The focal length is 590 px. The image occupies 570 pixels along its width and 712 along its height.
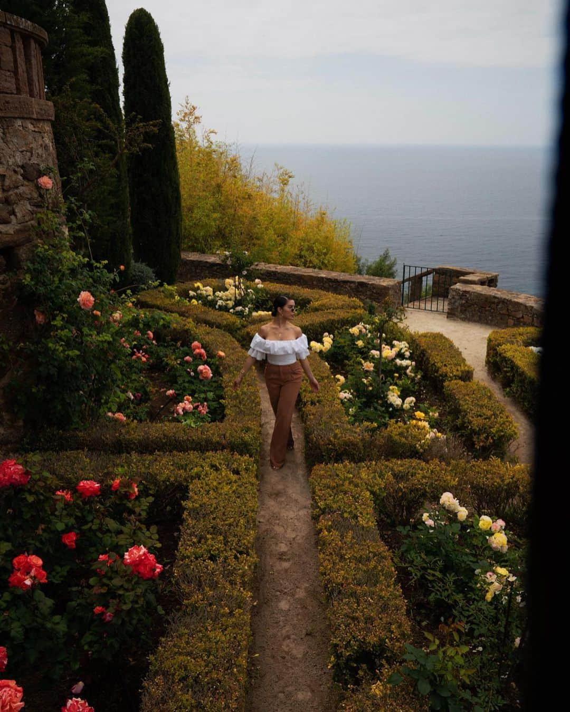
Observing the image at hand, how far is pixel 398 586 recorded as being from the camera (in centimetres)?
406

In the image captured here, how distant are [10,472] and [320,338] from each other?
7.05 metres

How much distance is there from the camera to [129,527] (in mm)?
3596

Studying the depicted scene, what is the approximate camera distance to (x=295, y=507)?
555 cm

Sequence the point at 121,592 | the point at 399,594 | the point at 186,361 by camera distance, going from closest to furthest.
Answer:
the point at 121,592, the point at 399,594, the point at 186,361

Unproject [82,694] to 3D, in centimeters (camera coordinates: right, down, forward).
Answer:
(-118, 197, 341)

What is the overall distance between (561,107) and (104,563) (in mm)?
3440

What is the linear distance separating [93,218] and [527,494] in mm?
8097

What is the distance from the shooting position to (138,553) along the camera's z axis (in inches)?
128

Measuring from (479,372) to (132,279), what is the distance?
720 centimetres

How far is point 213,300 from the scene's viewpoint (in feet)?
37.5

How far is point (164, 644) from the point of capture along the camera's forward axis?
11.6 ft

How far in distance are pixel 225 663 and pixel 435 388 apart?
5699 millimetres

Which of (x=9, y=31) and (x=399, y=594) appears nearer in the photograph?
(x=399, y=594)

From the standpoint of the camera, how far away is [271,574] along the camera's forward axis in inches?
185

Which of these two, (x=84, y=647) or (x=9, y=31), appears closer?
(x=84, y=647)

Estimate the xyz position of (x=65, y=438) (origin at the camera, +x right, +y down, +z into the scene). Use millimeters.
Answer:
(-2180, 814, 5809)

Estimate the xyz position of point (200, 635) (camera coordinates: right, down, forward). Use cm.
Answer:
(-52, 172, 360)

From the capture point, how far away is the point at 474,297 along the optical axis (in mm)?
12312

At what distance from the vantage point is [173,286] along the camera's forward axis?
1102 centimetres

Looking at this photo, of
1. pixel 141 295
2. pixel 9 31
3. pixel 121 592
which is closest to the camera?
pixel 121 592

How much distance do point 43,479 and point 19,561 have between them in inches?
32.0

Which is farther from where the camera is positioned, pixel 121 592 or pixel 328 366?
pixel 328 366
